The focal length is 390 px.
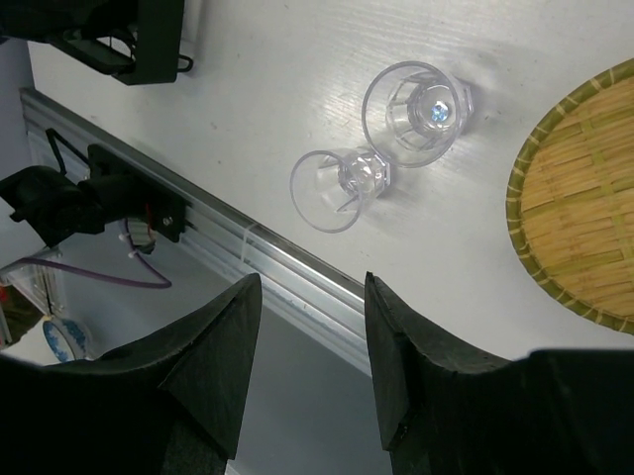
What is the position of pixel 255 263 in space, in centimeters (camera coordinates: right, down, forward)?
(-8.3, 3.3, 46.9)

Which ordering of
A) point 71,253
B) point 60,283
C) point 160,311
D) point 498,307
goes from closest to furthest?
point 498,307, point 160,311, point 71,253, point 60,283

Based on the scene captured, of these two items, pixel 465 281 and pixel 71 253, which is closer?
pixel 465 281

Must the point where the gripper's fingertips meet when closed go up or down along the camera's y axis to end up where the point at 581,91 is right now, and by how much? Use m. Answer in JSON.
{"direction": "up", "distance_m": 0.104}

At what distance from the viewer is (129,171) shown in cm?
52.9

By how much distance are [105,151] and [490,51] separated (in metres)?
0.51

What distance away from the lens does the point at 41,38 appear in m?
0.32

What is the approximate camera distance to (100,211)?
474mm

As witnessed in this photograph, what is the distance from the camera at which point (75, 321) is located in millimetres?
839

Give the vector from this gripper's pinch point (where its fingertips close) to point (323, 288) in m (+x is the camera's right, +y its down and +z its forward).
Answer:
(0.004, 0.039, 0.273)

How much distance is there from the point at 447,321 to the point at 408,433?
30.7 centimetres

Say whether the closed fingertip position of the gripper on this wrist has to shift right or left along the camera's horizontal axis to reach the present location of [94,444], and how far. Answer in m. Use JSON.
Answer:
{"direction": "left", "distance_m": 0.025}

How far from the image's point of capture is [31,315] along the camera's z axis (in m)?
1.33

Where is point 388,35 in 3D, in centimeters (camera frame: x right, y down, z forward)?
(4.9, -15.4, 29.6)

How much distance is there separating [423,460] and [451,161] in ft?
0.88

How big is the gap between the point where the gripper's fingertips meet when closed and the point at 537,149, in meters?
0.19

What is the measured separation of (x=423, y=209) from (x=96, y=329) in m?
0.78

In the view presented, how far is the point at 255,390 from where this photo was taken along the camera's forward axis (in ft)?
1.86

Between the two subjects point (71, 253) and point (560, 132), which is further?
point (71, 253)

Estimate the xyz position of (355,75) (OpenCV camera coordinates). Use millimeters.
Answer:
(26, -133, 322)

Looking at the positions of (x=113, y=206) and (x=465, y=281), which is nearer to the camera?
(x=465, y=281)

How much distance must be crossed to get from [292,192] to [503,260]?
202 mm

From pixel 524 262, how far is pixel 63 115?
65.6 cm

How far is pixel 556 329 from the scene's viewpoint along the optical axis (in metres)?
0.30

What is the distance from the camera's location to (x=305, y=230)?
1.343ft

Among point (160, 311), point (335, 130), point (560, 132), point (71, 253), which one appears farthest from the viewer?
point (71, 253)

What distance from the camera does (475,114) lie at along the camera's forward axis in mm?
283
